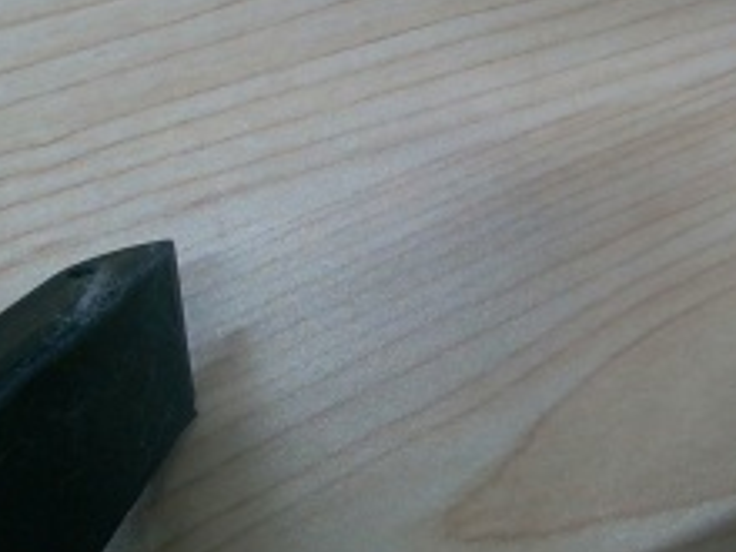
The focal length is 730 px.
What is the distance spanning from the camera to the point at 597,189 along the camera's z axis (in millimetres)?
109

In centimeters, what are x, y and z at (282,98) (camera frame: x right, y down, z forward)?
(-1.4, -2.9, 12.2)

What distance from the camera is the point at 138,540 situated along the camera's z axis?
99 mm

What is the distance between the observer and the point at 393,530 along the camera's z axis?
0.095 metres

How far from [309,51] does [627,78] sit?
5.4 cm

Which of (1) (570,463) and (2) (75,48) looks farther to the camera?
(2) (75,48)

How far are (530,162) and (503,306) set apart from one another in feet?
0.080

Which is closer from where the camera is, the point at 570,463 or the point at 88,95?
the point at 570,463

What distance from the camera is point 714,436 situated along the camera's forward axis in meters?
0.093

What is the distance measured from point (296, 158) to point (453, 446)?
0.168 ft

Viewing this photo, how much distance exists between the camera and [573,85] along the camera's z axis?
117 millimetres

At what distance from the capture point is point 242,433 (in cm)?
10.2

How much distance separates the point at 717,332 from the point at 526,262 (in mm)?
29

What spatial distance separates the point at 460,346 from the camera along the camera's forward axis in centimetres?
10.3

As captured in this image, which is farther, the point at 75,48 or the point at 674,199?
the point at 75,48

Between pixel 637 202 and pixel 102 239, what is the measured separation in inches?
3.22

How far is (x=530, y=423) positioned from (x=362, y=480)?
2.3cm

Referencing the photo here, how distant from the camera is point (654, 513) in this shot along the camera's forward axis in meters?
0.090

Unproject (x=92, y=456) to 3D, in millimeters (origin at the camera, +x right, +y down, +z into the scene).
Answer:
(-26, 17, 74)

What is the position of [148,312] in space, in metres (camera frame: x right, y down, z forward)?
(-0.023, 0.004, 0.082)

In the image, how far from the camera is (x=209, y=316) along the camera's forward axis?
0.359 ft
